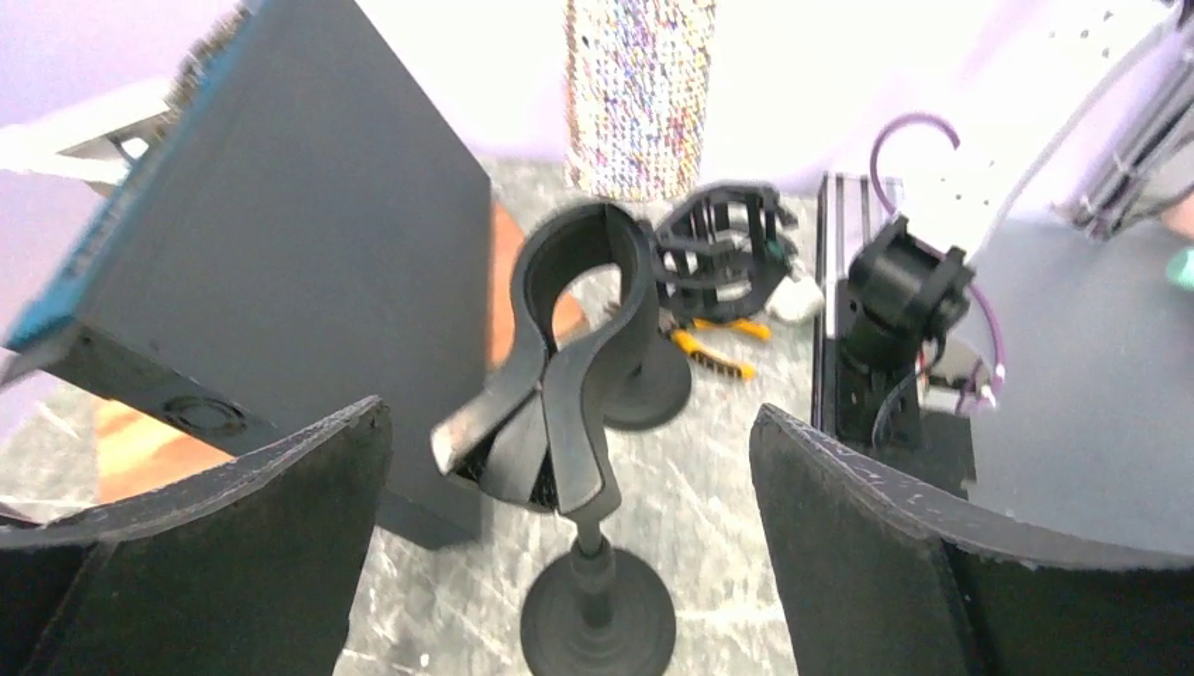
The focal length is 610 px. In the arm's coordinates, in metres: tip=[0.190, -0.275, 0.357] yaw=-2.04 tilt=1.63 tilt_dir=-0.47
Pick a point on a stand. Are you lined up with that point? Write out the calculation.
Stand: pixel (599, 611)
Going straight down, the gripper lands at: (575, 457)
Offset right in the picture ≈ -0.004 m
Offset up in the picture ≈ 0.050 m, ignoring height (the point only appears below the landing spot because of the viewpoint)
Picture right, in the arm's axes = (cos(yaw), sin(yaw)) = (cos(-2.04), sin(-2.04)) = (-0.452, -0.892)
Picture up, in the arm's axes = (-sin(yaw), cos(yaw)) = (0.892, -0.452)
Move = offset right × picture right + offset up × picture up = -0.004 × (-0.452, -0.892) + 0.050 × (0.892, -0.452) = (0.046, -0.019) m
New position = tip + move = (0.190, -0.275) + (0.046, -0.019) = (0.236, -0.294) m
Distance to move = √(0.046² + (-0.019)²) = 0.050 m
Lined up (within 0.02 m)? 0.050 ≥ 0.02, so no
